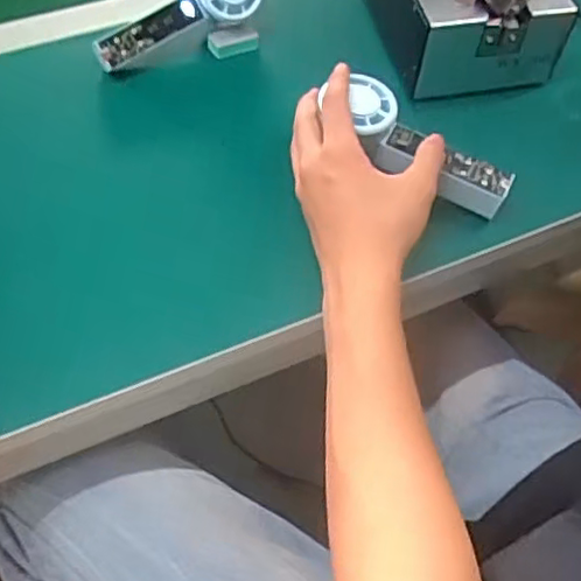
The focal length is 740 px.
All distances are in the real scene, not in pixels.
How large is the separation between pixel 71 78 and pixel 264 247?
0.22 m

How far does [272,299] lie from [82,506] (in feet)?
0.81

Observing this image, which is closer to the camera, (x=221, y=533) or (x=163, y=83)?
(x=221, y=533)

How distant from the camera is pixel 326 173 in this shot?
0.48 metres

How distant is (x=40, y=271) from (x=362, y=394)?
0.35 metres

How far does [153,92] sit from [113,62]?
0.04 m

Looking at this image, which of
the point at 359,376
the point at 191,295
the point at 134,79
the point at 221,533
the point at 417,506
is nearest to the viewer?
the point at 417,506

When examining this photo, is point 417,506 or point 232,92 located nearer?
point 417,506

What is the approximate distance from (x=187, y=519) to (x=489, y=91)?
1.374 feet

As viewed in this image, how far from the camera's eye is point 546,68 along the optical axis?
0.61 meters

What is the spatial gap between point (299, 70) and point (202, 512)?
383 millimetres

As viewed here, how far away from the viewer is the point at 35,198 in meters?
0.62

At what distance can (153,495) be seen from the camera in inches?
20.79

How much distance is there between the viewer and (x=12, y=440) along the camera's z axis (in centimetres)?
45.0

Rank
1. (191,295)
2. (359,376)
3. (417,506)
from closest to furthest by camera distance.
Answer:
(417,506) → (359,376) → (191,295)

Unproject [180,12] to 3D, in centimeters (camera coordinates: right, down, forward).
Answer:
(-9.2, -23.3, 60.1)

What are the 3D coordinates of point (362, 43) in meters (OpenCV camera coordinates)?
(0.066, -0.229, 0.672)

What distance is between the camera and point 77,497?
1.716ft

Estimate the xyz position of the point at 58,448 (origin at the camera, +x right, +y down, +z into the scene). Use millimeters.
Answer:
(-152, 103, 485)

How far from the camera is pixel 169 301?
2.198 ft

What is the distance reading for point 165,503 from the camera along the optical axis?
52.7cm

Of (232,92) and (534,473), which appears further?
(232,92)

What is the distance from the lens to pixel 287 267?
66.0cm
